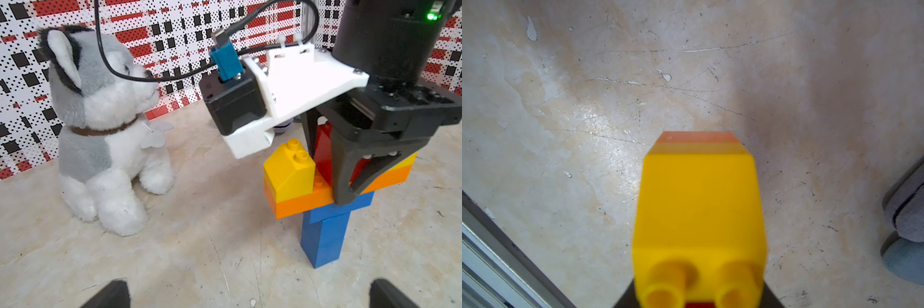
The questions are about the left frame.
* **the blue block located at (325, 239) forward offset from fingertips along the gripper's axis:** 4.9 inches
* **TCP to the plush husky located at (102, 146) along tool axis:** 8.3 inches
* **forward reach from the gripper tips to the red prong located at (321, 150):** 5.0 inches
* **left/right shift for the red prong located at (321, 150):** right by 2.5 inches
